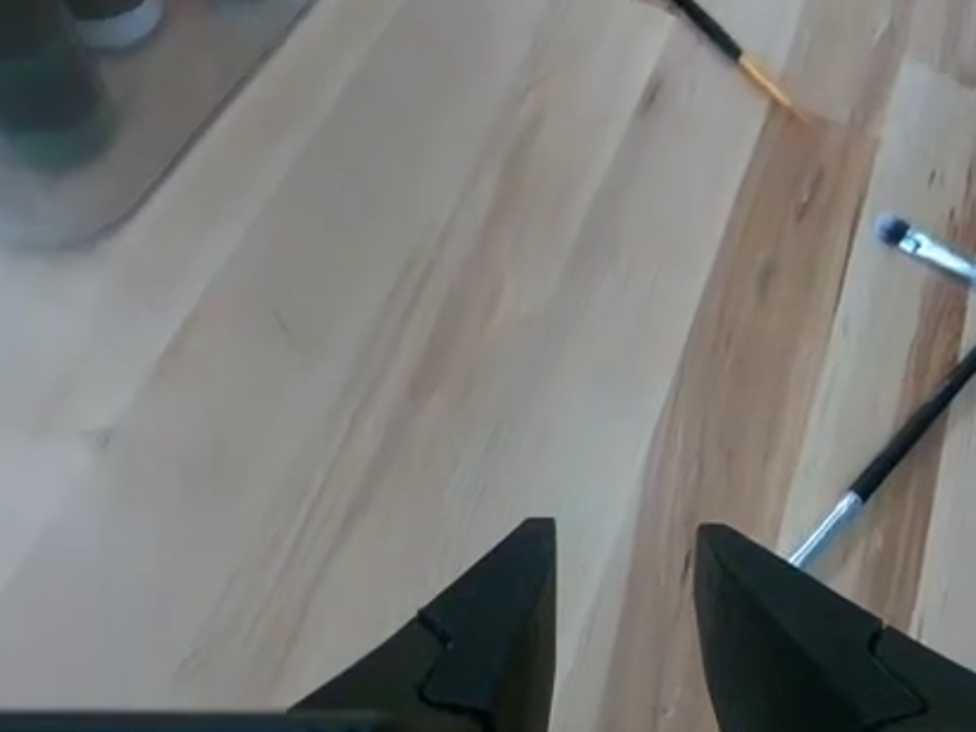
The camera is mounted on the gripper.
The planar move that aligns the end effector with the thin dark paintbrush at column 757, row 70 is 6 cm right and 9 cm up.
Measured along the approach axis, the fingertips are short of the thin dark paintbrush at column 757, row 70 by 22 cm.
